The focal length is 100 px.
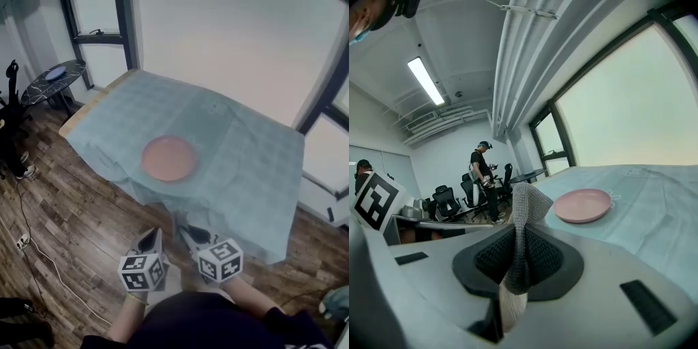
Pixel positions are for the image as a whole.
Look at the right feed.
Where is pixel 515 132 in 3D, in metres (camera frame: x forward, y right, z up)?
(2.646, -0.207, 1.127)

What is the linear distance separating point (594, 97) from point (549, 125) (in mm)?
1000

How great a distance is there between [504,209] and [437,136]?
9.493ft

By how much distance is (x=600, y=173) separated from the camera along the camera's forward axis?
678mm

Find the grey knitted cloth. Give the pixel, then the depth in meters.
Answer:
[527,201], 0.113 meters

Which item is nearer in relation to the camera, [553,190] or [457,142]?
[553,190]

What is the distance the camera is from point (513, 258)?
93 mm

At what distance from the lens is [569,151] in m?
1.521

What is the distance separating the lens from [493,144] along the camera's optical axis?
302.4 centimetres

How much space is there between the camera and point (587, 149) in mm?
1270

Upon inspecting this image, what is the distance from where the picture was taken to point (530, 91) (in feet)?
4.400

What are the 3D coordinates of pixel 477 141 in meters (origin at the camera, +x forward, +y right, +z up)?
(2.855, -1.377, 0.972)

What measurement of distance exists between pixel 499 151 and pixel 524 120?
1381 millimetres

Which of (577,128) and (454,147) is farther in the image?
(454,147)

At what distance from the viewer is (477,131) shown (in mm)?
2842

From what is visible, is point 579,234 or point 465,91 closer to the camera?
point 579,234

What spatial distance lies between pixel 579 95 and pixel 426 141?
12.511 feet

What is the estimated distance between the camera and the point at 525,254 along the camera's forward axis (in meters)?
0.094
